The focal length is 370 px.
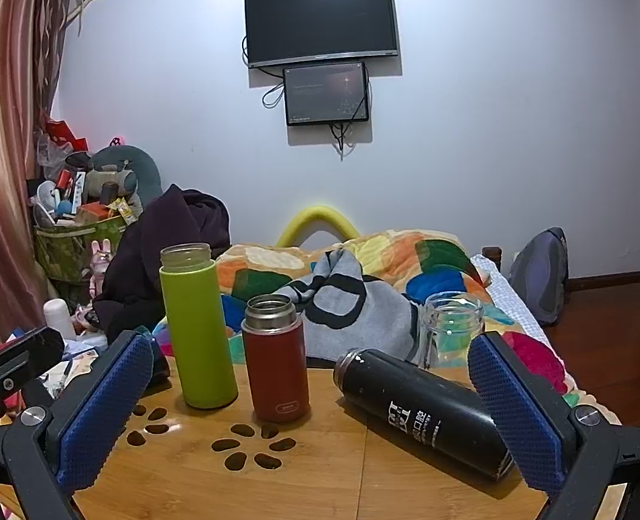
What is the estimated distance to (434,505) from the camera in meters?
0.24

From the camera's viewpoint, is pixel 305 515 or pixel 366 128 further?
pixel 366 128

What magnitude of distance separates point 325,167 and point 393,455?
1660 mm

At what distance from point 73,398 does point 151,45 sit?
7.353 feet

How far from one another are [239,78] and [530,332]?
1723 mm

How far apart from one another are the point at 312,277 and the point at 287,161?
116.6cm

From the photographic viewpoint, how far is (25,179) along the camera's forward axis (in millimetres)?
1617

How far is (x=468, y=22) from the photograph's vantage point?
1491 millimetres

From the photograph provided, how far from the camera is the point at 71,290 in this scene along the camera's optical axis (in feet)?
5.64

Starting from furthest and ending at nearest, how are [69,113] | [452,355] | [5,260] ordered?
[69,113], [5,260], [452,355]

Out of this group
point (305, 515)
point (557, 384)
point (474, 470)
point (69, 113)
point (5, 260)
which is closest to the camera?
point (305, 515)

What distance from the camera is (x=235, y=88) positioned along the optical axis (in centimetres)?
175.4

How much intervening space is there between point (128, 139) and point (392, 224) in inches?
61.72

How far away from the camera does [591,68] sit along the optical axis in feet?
4.75

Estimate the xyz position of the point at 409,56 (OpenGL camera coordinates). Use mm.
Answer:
(448, 980, -1598)

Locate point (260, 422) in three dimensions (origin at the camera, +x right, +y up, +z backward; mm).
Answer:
(-61, -171, -364)

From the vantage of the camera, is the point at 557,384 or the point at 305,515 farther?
the point at 557,384

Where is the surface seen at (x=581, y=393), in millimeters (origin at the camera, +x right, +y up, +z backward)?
(434, -231, -484)

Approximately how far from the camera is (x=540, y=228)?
177.1 centimetres

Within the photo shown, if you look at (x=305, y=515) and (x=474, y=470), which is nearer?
(x=305, y=515)

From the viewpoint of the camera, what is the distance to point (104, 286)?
3.645 ft

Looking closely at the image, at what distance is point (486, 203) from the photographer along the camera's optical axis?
5.831ft

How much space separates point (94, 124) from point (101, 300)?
1.42m
